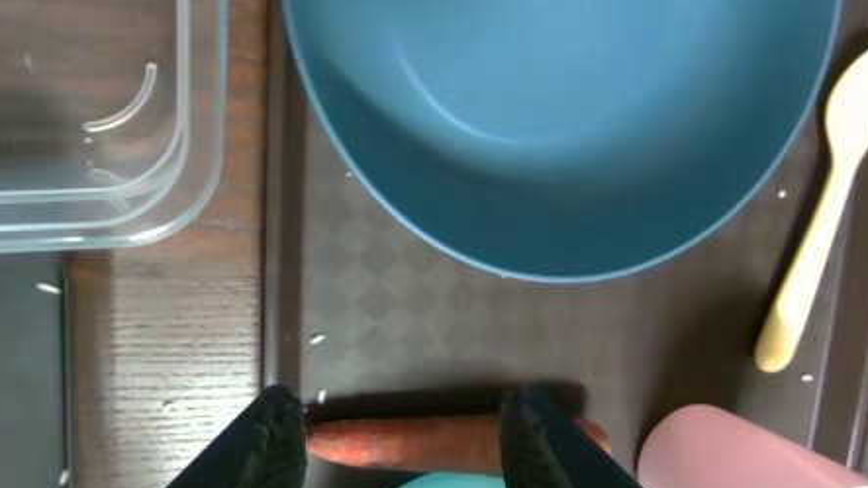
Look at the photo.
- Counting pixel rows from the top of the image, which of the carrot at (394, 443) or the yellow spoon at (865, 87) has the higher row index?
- the carrot
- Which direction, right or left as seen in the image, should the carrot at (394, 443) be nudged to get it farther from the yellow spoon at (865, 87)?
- left
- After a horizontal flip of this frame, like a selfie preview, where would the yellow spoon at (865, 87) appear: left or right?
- left
